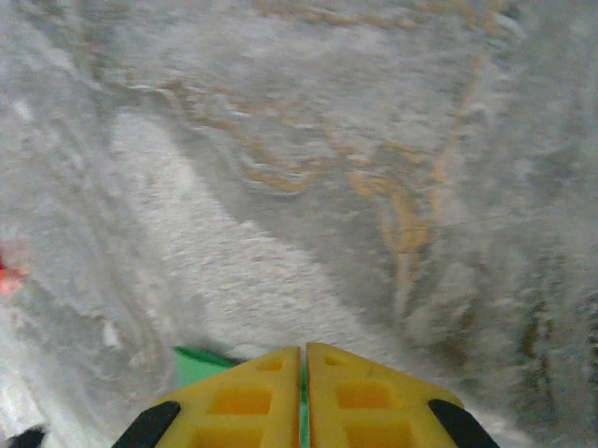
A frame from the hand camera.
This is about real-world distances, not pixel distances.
Question: How far do you reckon the point at (72, 255) is from the point at (7, 314)?
Answer: ~20.4 cm

Question: So how far away from us is the point at (291, 233) in this picture?
Answer: ~11.9 cm

Question: What's the depth of the point at (72, 255) in this frame?
Answer: ~23.9 cm

Question: The point at (514, 354) or the point at (192, 318): which one is nearer the camera?
Answer: the point at (514, 354)

Question: how far is the point at (35, 34) from the point at (169, 130) in real life
Answer: ~15.7 cm

Question: In this picture, how far from the camera is the point at (7, 314)?
Answer: ~36.5 cm

Question: How far is the point at (514, 354) to the point at (291, 233)?
Answer: ~6.9 cm

Question: Estimate how far from the lens the point at (169, 130) is.
Answer: ~15.4 cm

